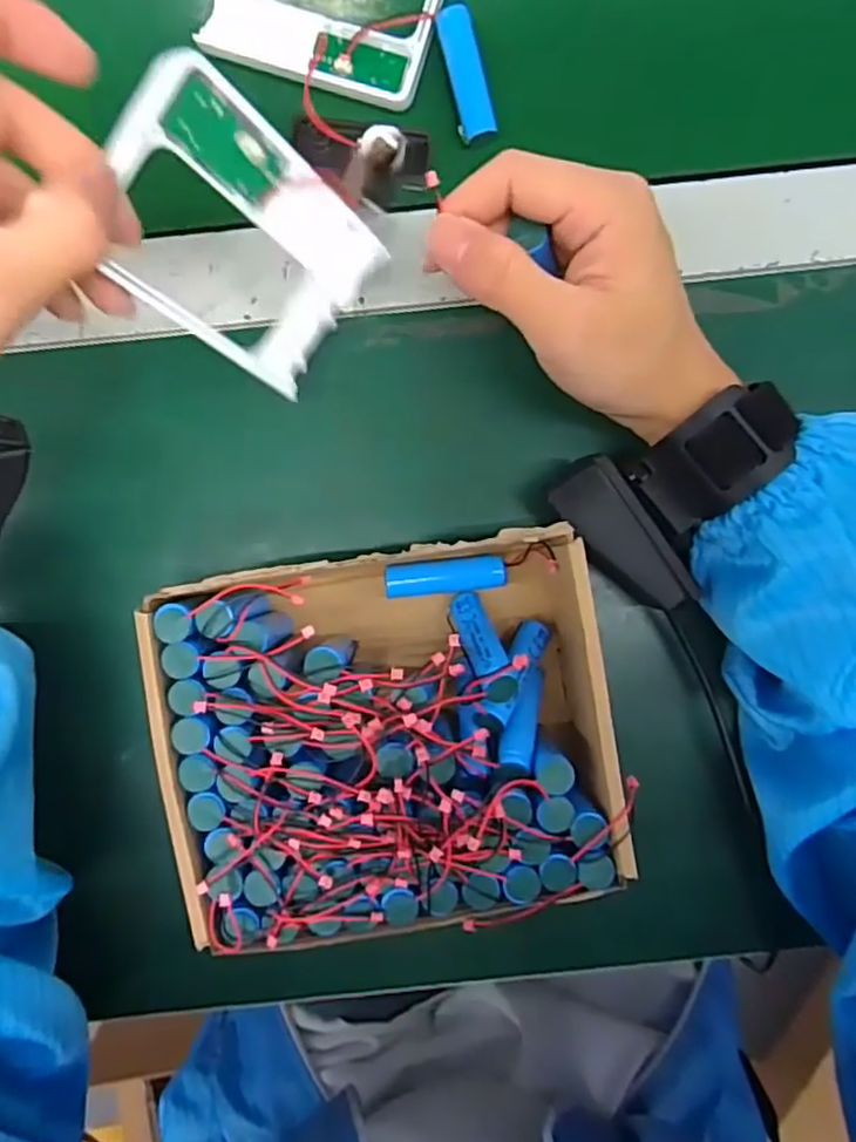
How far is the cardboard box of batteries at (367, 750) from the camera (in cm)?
28.5
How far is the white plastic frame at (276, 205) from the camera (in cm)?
24.1
